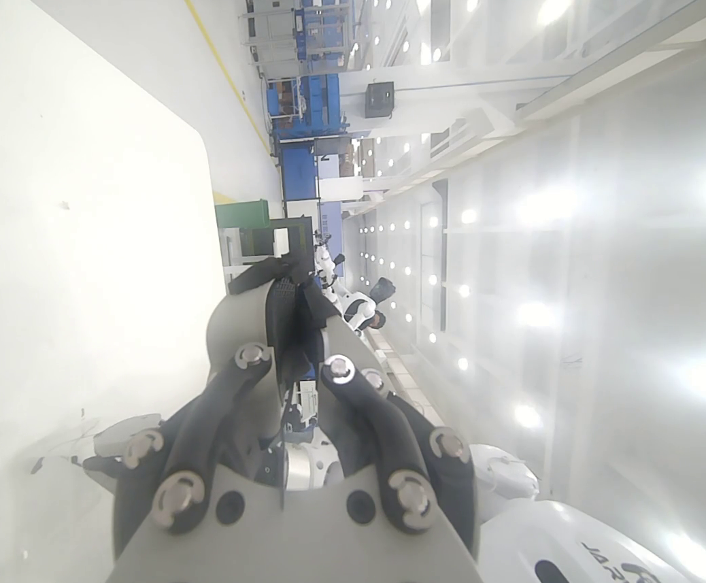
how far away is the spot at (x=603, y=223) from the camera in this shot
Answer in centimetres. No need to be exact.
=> That's 386 centimetres.
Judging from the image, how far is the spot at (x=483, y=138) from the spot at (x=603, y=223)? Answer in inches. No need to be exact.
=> The distance is about 75 inches.
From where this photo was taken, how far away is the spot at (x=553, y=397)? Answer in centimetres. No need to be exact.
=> It's 446 centimetres away.
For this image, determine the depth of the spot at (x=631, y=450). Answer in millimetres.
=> Around 3797 millimetres.
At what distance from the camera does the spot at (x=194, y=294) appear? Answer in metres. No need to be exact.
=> Maybe 0.55 metres.
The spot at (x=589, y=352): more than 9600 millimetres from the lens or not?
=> No
